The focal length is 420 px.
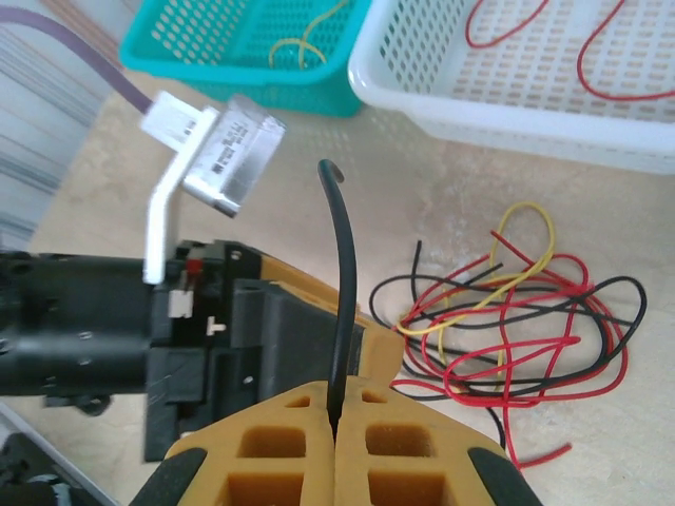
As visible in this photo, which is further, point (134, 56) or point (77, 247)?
point (77, 247)

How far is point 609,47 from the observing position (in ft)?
1.091

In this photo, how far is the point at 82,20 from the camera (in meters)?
0.590

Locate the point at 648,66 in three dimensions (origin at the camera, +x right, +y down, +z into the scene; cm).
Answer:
(24.1, -14.1, 31.7)

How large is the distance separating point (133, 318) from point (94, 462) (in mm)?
350

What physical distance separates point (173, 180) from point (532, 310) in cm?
26.3

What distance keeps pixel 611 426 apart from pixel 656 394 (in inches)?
1.35

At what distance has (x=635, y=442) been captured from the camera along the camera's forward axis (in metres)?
0.258

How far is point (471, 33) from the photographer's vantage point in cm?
38.5

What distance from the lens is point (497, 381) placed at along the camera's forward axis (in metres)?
0.294

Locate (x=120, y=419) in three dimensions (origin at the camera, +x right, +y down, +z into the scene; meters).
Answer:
(-0.212, 0.167, 0.408)

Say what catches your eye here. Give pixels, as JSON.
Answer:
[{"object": "black cable", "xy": [347, 275]}]

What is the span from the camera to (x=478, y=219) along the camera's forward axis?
33.7 cm

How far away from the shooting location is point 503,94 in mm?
355

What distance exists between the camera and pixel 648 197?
0.296 metres

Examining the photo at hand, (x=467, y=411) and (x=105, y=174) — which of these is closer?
(x=467, y=411)

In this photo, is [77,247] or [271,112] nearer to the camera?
[271,112]
